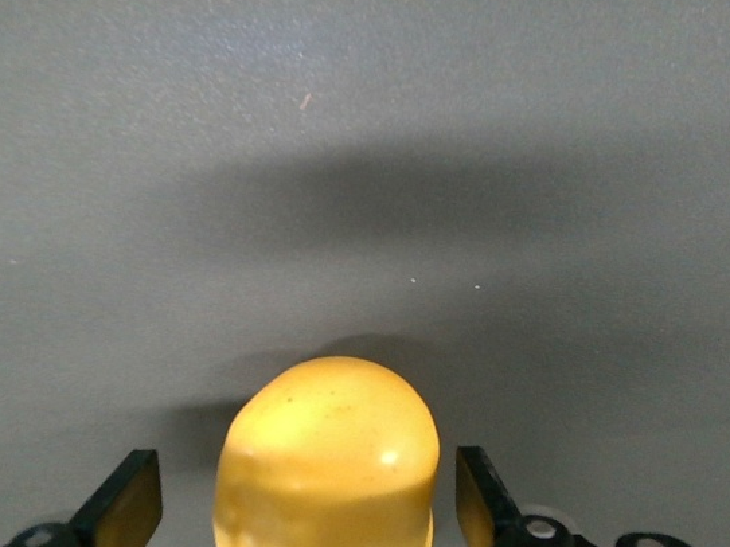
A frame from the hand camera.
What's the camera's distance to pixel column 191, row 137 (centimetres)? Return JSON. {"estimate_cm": 15.0}
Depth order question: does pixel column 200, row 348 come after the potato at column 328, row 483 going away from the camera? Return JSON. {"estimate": true}
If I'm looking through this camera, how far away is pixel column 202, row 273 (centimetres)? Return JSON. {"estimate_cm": 16.1}
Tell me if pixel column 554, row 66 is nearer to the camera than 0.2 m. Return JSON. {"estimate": true}
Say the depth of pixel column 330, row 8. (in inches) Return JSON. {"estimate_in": 5.6}
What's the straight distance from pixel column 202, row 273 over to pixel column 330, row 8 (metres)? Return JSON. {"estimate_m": 0.085}
